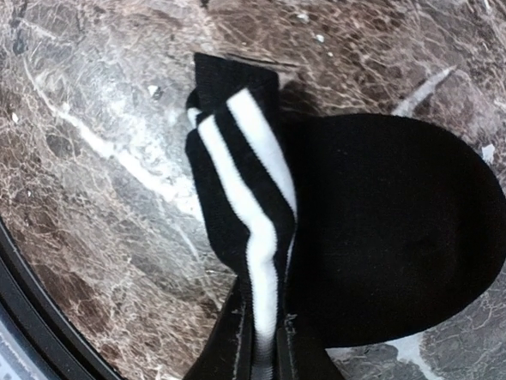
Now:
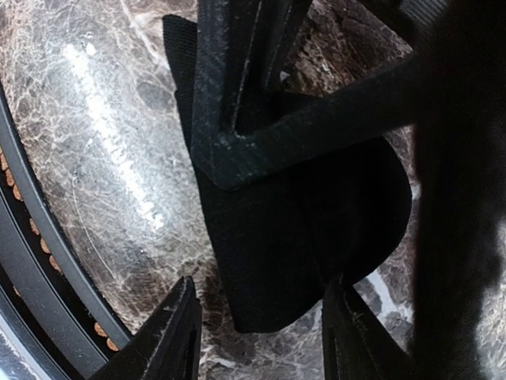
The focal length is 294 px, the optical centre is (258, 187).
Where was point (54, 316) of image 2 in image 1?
[44, 337]
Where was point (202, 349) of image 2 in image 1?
[154, 368]
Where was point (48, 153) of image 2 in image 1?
[8, 207]
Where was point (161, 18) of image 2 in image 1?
[52, 73]
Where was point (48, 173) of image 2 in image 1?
[12, 223]
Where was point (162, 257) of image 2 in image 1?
[97, 285]
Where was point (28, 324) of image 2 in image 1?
[31, 345]
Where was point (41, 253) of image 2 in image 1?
[24, 287]
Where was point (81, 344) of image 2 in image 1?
[67, 360]
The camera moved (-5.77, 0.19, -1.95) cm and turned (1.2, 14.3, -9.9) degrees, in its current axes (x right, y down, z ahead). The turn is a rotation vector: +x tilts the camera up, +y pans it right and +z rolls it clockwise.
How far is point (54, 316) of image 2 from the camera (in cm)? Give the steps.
In image 1: (44, 337)
Lens distortion: too large to triangulate
Estimated depth ≈ 9.5 cm
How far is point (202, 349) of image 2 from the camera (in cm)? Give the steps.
In image 1: (154, 368)
Lens distortion: too large to triangulate
Estimated depth ≈ 10.5 cm
